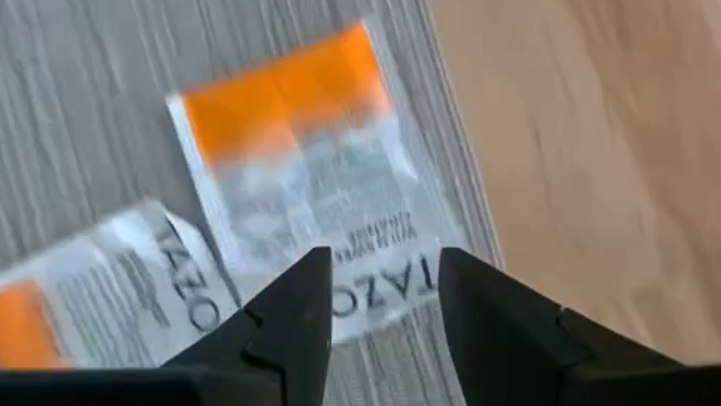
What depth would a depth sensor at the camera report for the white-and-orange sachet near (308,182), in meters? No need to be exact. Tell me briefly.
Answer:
0.14 meters, roughly.
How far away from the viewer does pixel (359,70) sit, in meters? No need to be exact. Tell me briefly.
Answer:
About 0.14 meters.
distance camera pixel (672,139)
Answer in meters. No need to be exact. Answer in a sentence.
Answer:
The depth is 0.13 meters.
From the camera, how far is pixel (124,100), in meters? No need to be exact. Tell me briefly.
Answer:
Close to 0.14 meters.
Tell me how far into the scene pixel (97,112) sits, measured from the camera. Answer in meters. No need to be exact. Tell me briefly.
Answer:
0.15 meters from the camera.
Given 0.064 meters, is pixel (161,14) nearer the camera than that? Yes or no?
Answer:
No.
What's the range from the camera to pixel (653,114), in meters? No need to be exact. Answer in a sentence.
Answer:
The camera is 0.13 meters from pixel (653,114).
